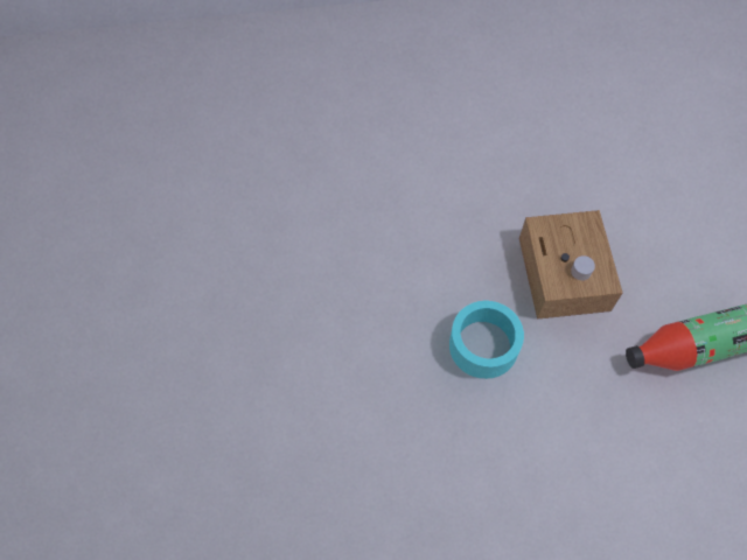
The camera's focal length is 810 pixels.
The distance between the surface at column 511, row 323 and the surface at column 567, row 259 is 0.123 m.
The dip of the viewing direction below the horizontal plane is 63 deg.
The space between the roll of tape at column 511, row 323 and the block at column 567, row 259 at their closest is 0.041 m.
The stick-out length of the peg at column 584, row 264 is 0.020 m.
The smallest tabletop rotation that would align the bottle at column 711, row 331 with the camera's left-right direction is 15 deg.
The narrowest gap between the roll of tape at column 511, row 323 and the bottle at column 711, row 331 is 0.144 m.
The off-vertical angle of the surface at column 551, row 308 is 0 deg.
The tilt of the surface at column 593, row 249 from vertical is 90 deg.
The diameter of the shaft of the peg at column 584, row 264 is 0.028 m.
